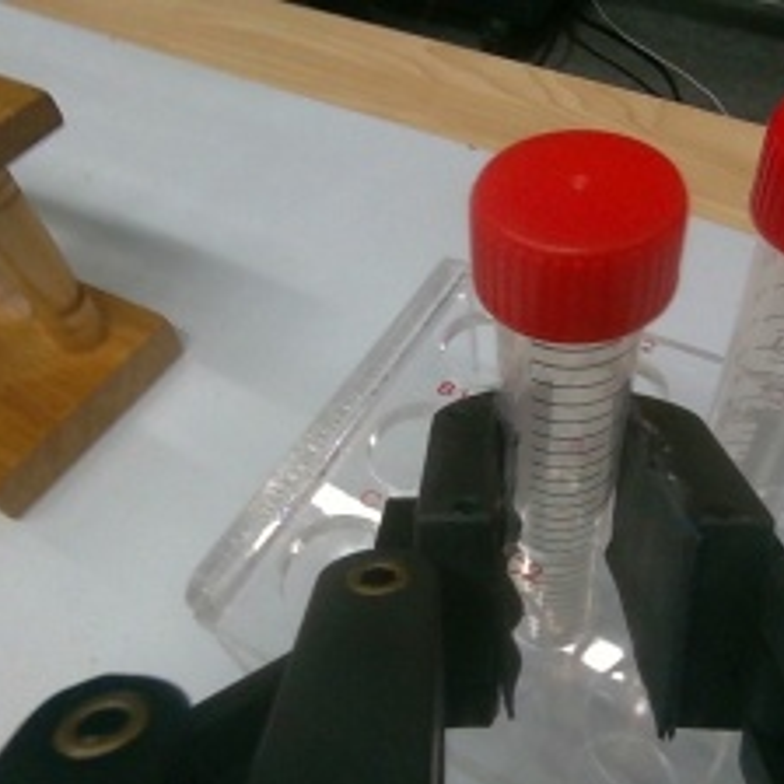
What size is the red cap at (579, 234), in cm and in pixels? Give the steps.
True size ≈ 1.7 cm
Endpoints: (579, 131), (579, 341)
Apparent size = 341 − 131 = 210 px
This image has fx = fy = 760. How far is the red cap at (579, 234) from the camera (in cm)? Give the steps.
Depth = focal length × true size / apparent size = 760 × 1.7 / 210 = 6.2 cm
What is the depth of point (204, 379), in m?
0.227
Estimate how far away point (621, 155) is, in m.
0.060
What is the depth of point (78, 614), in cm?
18.4
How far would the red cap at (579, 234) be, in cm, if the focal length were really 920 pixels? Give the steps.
Depth = focal length × true size / apparent size = 920 × 1.7 / 210 = 7.4 cm
